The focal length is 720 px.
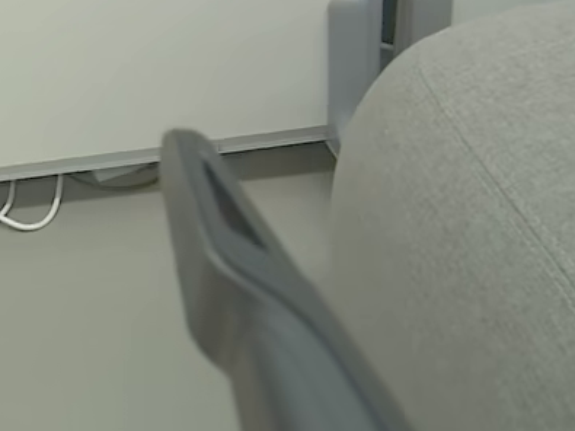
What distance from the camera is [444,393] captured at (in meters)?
0.38

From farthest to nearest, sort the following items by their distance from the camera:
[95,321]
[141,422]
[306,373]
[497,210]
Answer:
[95,321] → [141,422] → [497,210] → [306,373]

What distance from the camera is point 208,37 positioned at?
0.77 m

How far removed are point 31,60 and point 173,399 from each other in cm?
37.4

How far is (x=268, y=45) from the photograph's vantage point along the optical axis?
79.1 cm

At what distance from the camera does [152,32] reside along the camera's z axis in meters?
0.75

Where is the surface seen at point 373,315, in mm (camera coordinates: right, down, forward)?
(46, 57, 472)

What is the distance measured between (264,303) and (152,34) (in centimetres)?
71.2

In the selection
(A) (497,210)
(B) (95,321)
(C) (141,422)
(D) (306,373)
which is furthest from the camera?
(B) (95,321)

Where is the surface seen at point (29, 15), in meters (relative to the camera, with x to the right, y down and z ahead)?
(-0.257, -0.206, 0.699)

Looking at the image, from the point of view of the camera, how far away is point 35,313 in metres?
0.75

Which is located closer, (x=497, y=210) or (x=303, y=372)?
(x=303, y=372)

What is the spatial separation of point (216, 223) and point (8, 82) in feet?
2.39

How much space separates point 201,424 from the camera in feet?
2.19

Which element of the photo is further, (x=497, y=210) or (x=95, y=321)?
(x=95, y=321)

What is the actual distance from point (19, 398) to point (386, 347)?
38.4 cm

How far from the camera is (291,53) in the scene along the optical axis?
805mm

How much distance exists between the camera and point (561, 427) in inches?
12.07

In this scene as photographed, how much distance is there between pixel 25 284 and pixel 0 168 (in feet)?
0.48

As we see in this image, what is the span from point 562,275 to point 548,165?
0.197ft

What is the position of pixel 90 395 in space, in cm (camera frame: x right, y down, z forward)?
(-18.0, 17.2, 68.2)

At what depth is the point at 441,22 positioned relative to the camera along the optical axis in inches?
32.04

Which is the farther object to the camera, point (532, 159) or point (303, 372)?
point (532, 159)
